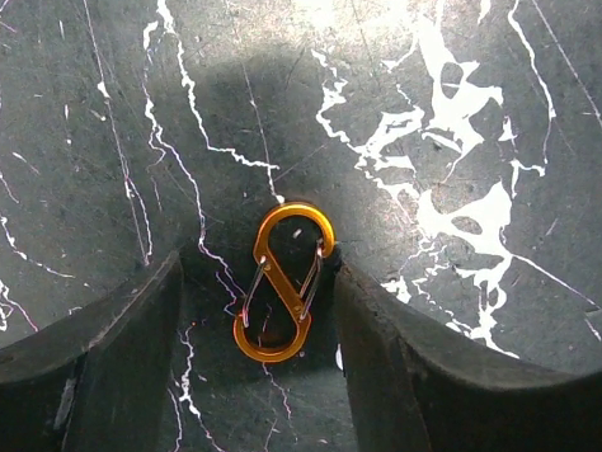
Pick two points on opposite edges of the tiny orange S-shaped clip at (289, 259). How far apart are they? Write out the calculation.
True size ≈ 5.2 cm
Edge pixels: (259, 361), (307, 203)
Apparent size = √((307 - 259)² + (361 - 203)²) = 165 px
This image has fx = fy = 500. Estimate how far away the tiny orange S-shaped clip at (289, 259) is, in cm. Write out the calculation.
Distance from the camera = focal length · true size / apparent size = 500 · 5.2 / 165 = 15.8 cm
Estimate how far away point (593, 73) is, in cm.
13.6
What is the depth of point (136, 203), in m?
0.147
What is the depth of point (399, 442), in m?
0.077
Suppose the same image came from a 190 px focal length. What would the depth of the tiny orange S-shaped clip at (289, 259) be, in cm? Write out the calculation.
Distance from the camera = focal length · true size / apparent size = 190 · 5.2 / 165 = 6.0 cm
